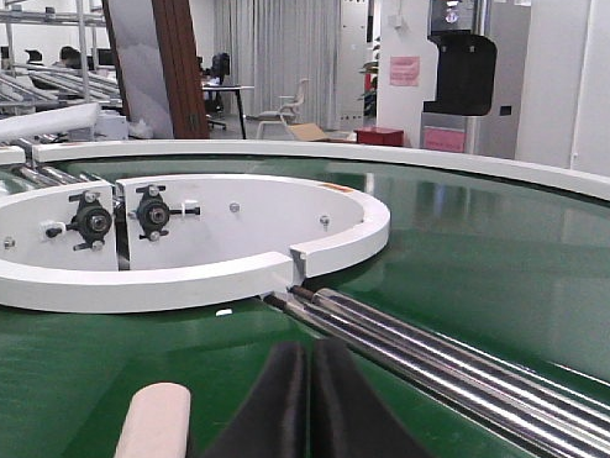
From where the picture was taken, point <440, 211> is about 1.10 m away.
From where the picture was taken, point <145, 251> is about 1.15 m away.
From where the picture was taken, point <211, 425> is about 0.45 m away.
